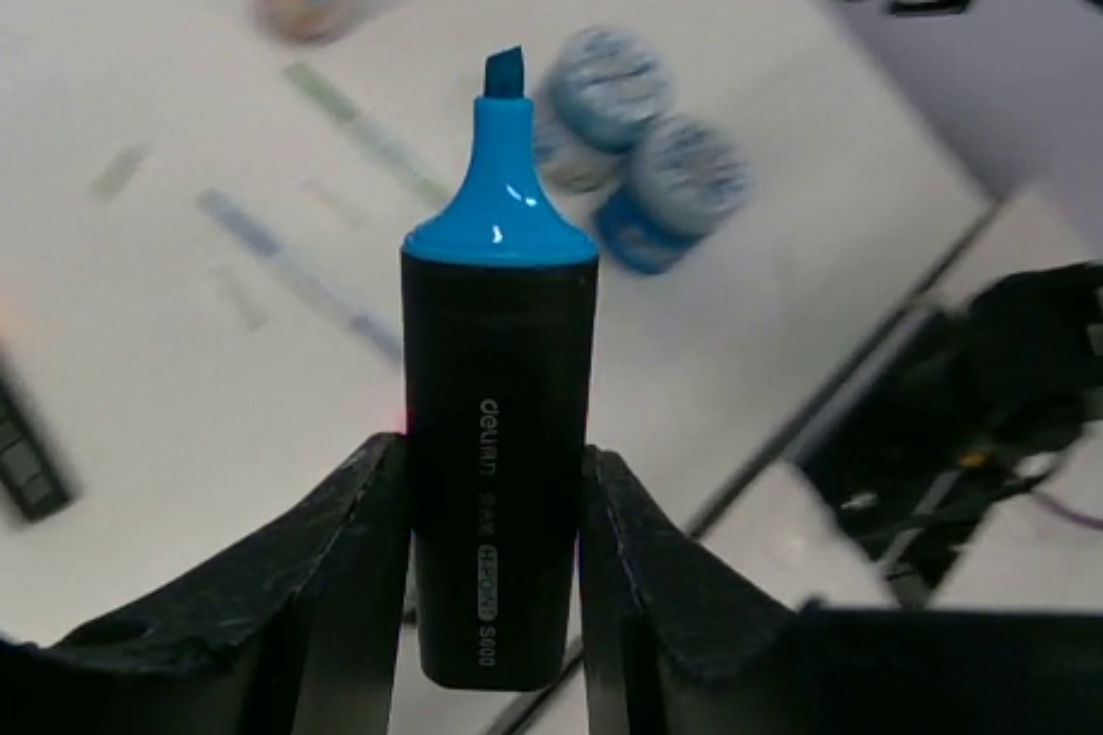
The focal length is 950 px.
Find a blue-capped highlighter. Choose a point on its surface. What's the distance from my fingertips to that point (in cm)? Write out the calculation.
Where the fingertips would meet: at (492, 465), depth ≈ 14.9 cm
Blue-capped highlighter: at (496, 267), depth ≈ 12.5 cm
Forward = object depth - fingertip depth = 12.5 - 14.9 = -2.4 cm
Right of the fingertips ≈ 0.1 cm
Down from the fingertips ≈ -2.9 cm
Distance = sqrt(forward^2 + right^2 + down^2) = sqrt((-2.4)^2 + 0.1^2 + (-2.9)^2) = 3.8 cm
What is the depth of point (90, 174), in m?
0.43
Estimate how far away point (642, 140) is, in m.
0.50
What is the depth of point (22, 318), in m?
0.39
